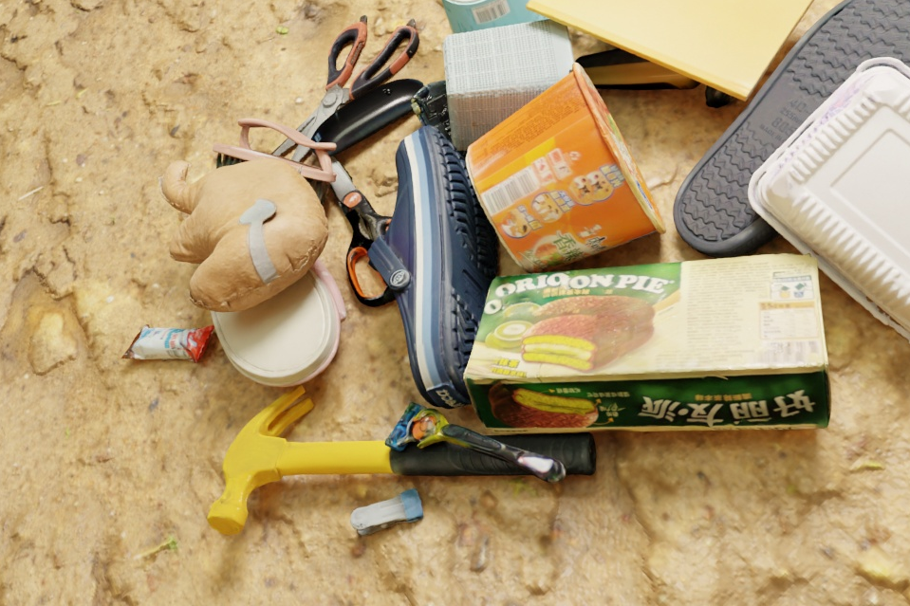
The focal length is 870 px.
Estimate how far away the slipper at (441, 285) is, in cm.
72.8
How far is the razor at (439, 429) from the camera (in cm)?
63.0
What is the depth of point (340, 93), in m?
0.948
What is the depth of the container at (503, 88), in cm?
78.5
